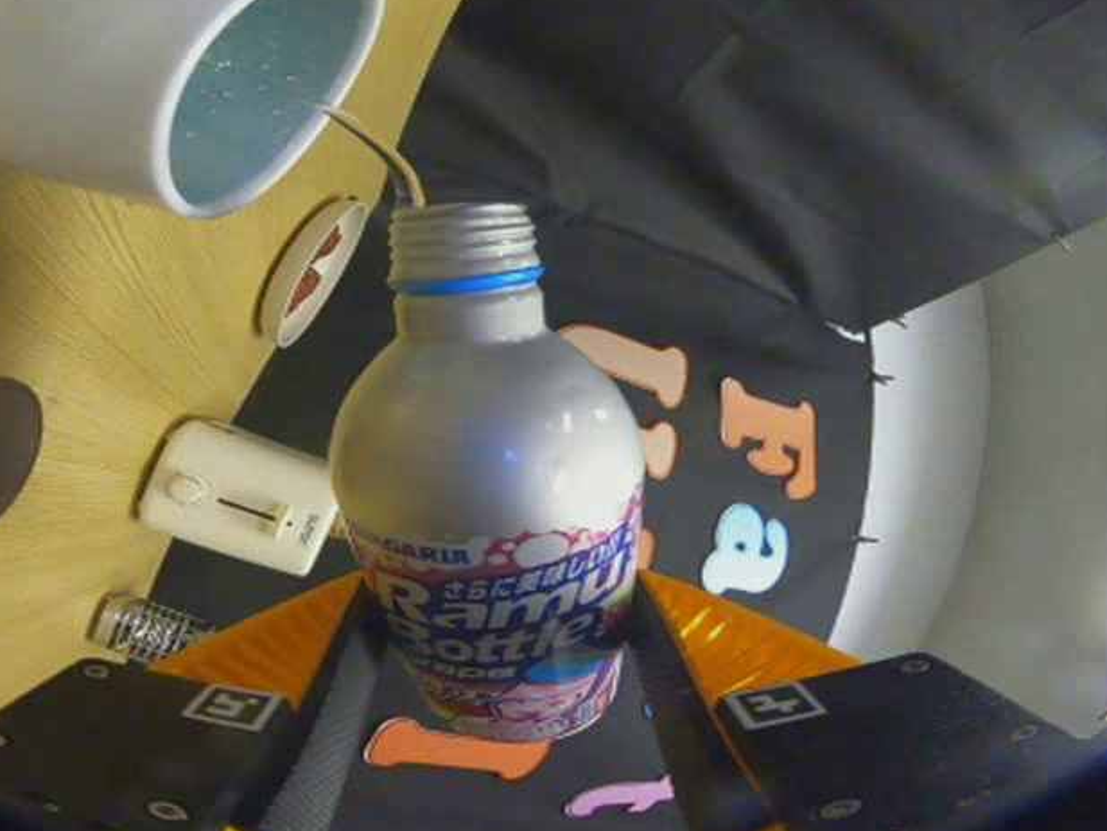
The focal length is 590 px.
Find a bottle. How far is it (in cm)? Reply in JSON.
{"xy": [485, 438], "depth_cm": 9.6}
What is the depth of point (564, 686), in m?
0.12
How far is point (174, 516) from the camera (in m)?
0.46
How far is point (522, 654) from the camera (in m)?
0.11
